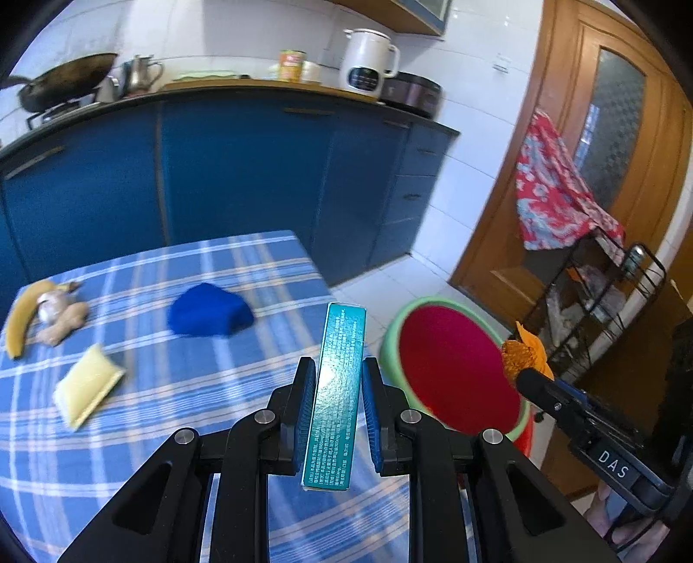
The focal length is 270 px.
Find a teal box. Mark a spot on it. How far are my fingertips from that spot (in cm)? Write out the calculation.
Where the fingertips would meet: pixel (339, 365), depth ≈ 13.1 cm
Teal box: pixel (335, 407), depth ≈ 10.6 cm
Forward = object depth - fingertip depth = 10.6 - 13.1 = -2.5 cm
Right of the fingertips ≈ -0.2 cm
Down from the fingertips ≈ 1.2 cm
Total distance = √(forward² + right² + down²) = √((-2.5)² + (-0.2)² + 1.2²) = 2.8 cm
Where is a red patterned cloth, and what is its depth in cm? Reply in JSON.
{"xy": [559, 210], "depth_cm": 77.3}
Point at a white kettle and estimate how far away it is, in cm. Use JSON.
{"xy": [362, 73], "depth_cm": 68.9}
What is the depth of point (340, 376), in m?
0.113
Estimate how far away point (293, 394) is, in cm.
9.0
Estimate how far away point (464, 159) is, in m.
1.094
